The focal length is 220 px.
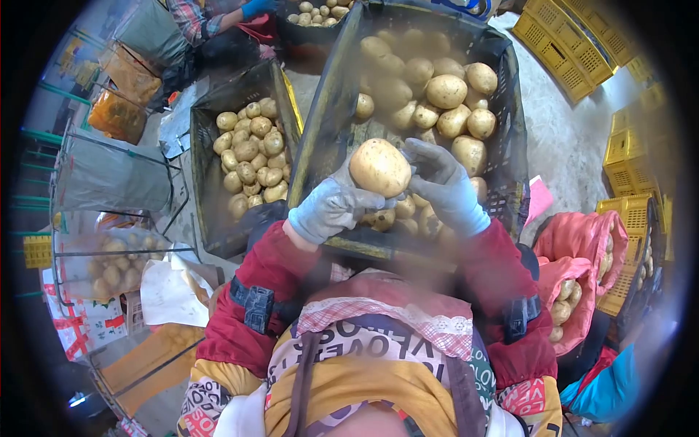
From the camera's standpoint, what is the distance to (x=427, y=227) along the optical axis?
1.544 feet

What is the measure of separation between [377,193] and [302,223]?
10.4cm

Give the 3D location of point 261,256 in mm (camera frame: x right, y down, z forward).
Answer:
(-122, 44, 289)

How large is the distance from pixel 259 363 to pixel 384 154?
30.5 centimetres

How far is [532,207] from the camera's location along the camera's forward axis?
25.11 inches

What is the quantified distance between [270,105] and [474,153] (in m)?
0.702

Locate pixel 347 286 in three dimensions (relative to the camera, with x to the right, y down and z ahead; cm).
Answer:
(-0.5, 9.9, 35.0)

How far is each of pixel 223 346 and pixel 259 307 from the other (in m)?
0.075

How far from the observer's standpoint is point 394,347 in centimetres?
22.0

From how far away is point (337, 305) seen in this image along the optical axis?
0.874ft

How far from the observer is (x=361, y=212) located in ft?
1.060

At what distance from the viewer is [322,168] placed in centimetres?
43.8

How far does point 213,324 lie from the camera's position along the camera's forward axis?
10.08 inches

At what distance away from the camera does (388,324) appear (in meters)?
0.250

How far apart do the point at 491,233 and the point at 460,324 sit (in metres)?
0.131

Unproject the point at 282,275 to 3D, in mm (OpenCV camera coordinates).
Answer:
(-96, 71, 299)

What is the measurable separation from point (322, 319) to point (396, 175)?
19.9 centimetres

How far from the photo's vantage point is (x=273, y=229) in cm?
30.5
